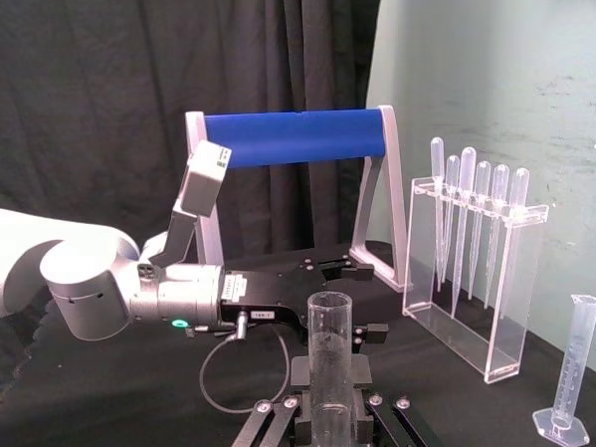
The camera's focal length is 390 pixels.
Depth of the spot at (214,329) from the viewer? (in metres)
0.365 metres
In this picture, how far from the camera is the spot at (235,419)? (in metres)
0.369 metres
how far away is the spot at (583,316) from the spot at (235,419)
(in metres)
0.315 metres
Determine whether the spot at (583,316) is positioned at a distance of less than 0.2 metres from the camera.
No
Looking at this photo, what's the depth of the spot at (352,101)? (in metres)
0.886 metres
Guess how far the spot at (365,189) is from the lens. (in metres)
0.650 metres
